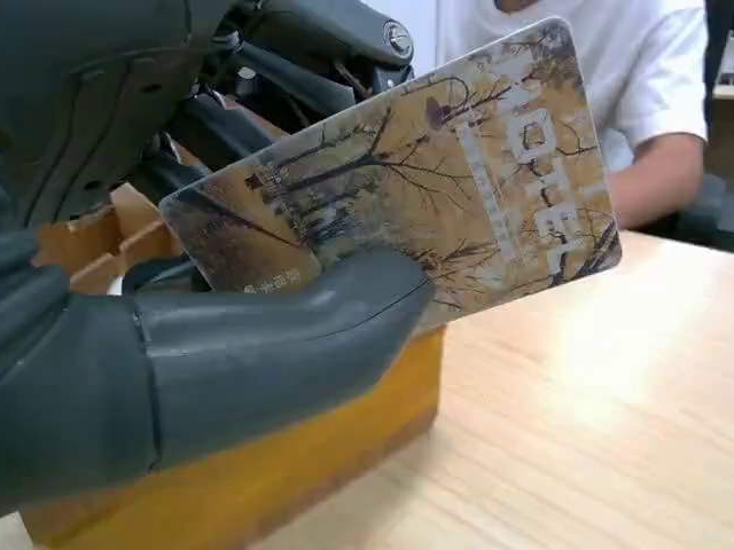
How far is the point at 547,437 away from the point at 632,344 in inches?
4.68

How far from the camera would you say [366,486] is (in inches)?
8.21

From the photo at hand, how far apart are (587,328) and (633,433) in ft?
0.336

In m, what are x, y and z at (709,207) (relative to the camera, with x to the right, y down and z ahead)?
(0.523, -0.103, 0.745)

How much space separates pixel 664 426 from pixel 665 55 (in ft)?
1.811

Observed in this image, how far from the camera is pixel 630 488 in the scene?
0.693 ft

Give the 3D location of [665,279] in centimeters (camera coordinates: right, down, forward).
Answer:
(24.5, 0.3, 40.1)

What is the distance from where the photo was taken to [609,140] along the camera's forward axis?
0.707 meters

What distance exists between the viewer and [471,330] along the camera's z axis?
335mm

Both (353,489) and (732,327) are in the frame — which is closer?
(353,489)

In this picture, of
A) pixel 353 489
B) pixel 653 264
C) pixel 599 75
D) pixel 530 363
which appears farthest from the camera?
pixel 599 75

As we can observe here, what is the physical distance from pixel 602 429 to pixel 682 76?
0.564 metres

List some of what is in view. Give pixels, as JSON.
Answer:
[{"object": "word HOTEL", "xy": [547, 180]}]

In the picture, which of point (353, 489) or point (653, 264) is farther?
point (653, 264)

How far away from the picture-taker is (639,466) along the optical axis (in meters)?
0.223

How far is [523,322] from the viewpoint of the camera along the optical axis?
345 millimetres

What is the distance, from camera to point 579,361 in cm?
29.9

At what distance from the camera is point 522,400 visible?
265 millimetres
